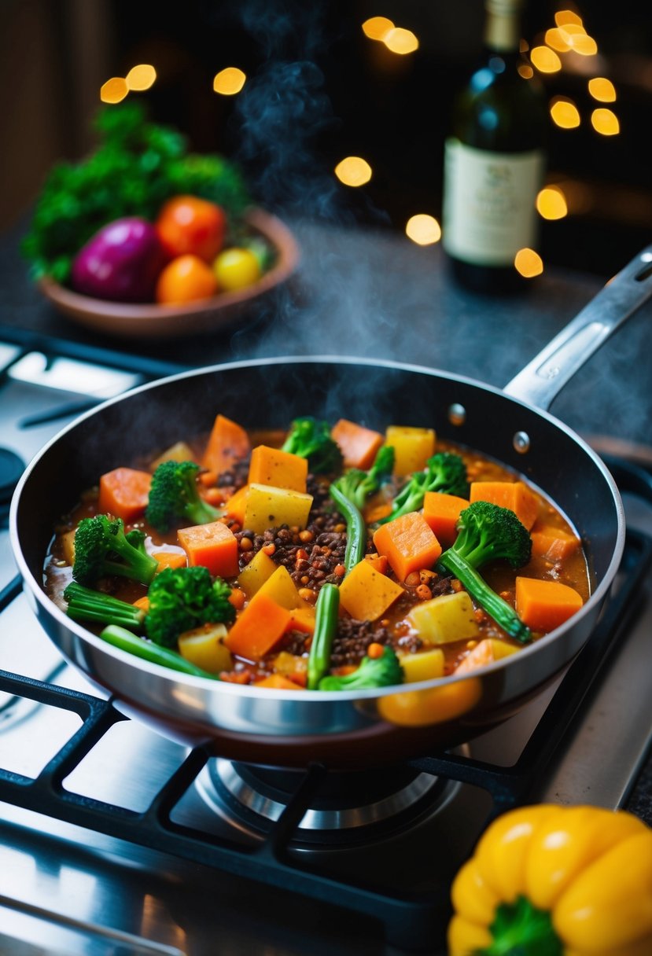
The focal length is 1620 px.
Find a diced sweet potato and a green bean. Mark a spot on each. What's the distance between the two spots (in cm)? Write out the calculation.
Diced sweet potato: pixel (407, 544), depth ≈ 98.0 cm
Green bean: pixel (150, 651), depth ≈ 89.5 cm
Difference in the image plane ≈ 15.7 cm
Depth difference = 98.0 − 89.5 = 8.5 cm
Total distance = √(difference in the image plane² + depth difference²) = √(15.7² + 8.5²) = 17.9 cm
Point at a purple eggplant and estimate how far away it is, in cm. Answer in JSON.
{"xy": [119, 262], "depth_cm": 129.0}
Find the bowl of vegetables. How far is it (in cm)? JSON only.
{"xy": [154, 235], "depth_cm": 130.4}
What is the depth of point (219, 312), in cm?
127.9
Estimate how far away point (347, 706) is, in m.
0.80
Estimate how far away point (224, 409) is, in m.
1.13
